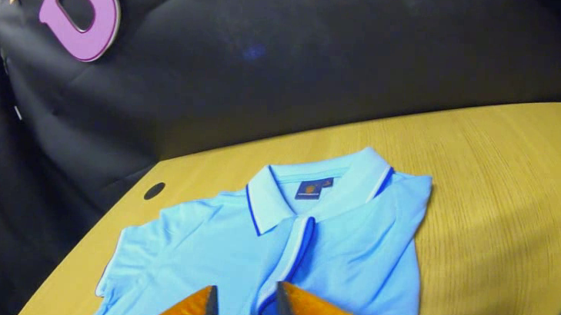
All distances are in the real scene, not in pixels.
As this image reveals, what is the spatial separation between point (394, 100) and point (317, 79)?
0.414 ft

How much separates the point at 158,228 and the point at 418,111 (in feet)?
1.494

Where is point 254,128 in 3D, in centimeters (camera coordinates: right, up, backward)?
(-4.7, 6.0, -44.6)

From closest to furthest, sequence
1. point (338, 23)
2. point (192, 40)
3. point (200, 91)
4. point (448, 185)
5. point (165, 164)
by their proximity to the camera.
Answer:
point (448, 185), point (338, 23), point (192, 40), point (200, 91), point (165, 164)

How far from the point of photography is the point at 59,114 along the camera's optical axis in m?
0.494

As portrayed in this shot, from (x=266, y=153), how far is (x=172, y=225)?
0.212m

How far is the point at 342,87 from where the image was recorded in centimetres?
35.6

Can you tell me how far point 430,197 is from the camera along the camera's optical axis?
0.673ft

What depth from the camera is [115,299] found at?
19.9 cm

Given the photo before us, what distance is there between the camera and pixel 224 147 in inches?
20.00

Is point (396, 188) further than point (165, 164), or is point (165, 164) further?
point (165, 164)

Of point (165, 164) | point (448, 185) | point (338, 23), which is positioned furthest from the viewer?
point (165, 164)

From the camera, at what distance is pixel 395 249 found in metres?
0.171

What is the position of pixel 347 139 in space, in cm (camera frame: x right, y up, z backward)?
(10.6, 3.3, -37.9)

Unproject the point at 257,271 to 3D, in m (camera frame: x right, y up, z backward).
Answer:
(-0.018, -0.119, -0.204)

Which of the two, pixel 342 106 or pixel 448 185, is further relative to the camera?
pixel 342 106

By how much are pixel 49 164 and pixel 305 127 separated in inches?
35.14

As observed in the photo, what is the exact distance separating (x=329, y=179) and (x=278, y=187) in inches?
2.68

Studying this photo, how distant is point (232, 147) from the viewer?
19.59 inches

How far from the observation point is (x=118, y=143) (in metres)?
0.544

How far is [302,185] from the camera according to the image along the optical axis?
30.3 cm

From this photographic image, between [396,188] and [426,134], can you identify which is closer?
[396,188]

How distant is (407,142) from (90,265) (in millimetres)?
563
